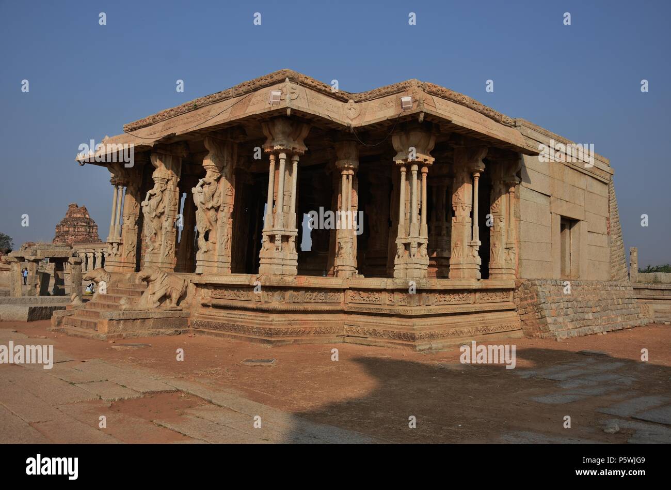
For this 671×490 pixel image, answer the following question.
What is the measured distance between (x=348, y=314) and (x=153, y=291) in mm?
4446

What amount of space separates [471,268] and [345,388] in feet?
21.6

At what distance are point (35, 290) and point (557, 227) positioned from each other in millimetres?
18568

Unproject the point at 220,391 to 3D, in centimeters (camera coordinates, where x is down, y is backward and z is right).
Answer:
(171, -587, -135)

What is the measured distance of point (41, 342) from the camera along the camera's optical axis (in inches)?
376

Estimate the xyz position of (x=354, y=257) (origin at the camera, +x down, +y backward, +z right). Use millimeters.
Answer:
(297, -11766, 455)

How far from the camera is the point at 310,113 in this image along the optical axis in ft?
33.8

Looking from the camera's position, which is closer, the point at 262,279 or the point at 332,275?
the point at 262,279

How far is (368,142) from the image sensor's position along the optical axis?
1204cm

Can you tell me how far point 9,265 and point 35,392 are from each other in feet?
83.9

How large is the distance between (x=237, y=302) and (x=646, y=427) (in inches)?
315

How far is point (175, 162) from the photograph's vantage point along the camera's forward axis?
13.8m

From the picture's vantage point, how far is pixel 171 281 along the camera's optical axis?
456 inches

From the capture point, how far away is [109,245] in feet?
50.1

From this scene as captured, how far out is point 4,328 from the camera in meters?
11.8

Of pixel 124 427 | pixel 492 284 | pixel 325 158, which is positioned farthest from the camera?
pixel 325 158

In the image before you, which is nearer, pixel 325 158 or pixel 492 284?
pixel 492 284

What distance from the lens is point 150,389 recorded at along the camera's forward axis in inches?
222

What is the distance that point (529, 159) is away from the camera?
45.4 ft

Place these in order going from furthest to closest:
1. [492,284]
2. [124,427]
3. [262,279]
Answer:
[492,284], [262,279], [124,427]

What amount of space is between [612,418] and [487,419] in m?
1.25

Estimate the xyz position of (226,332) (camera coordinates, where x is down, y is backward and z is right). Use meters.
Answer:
(1.88, -10.76, -2.35)

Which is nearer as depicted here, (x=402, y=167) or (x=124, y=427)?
(x=124, y=427)
